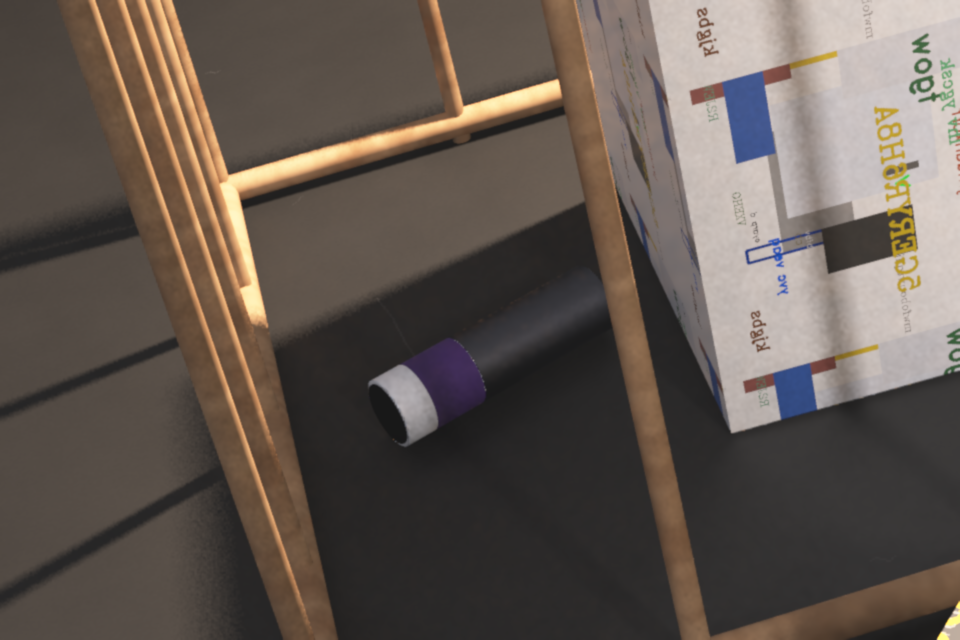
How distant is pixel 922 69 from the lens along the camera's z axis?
352mm

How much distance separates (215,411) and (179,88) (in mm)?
154

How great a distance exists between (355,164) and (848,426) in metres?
0.164

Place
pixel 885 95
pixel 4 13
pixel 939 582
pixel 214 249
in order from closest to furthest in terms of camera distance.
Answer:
pixel 939 582, pixel 885 95, pixel 214 249, pixel 4 13

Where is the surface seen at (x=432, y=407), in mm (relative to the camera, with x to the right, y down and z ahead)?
(-9, 17, 398)

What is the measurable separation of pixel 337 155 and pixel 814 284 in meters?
0.161

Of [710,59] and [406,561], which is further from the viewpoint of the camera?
[406,561]

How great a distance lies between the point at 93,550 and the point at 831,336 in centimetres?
14.3

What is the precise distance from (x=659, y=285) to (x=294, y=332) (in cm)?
7.8

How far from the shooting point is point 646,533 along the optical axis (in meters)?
0.367

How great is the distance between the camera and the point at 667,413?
39.5 centimetres

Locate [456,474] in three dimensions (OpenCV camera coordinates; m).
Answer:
(-0.004, 0.029, 0.394)

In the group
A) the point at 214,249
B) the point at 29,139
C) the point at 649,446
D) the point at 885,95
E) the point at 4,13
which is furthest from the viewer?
the point at 4,13

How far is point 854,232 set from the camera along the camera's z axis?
367 millimetres

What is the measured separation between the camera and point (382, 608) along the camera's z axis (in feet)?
1.200

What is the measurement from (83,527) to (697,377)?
0.121m

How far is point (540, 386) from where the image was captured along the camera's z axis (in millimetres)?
412

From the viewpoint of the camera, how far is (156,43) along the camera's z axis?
36.9cm

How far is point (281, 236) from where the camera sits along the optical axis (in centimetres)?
48.5

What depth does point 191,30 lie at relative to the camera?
0.596 metres

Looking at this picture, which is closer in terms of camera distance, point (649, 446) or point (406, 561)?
point (649, 446)

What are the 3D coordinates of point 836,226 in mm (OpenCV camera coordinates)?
(62, -16, 365)
